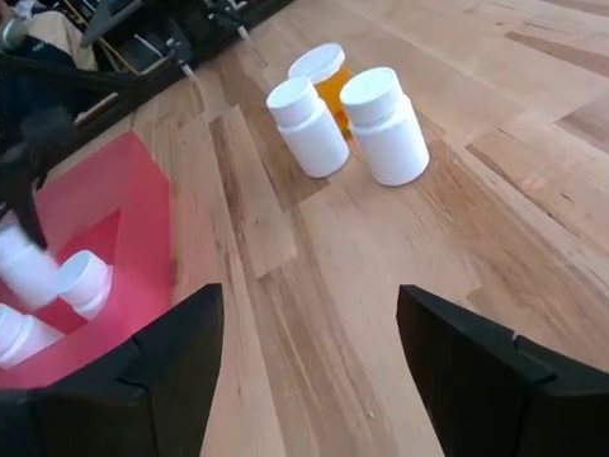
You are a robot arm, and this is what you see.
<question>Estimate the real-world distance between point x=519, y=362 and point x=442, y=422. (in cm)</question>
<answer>~2.7 cm.</answer>
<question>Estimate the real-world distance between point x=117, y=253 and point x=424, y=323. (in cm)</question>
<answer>~23.8 cm.</answer>
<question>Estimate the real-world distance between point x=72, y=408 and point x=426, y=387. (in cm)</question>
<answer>~7.3 cm.</answer>
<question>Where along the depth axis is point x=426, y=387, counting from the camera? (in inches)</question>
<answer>~3.6 in.</answer>
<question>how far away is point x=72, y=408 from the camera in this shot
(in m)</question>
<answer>~0.041 m.</answer>
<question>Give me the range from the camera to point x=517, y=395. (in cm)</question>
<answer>~6.3 cm.</answer>
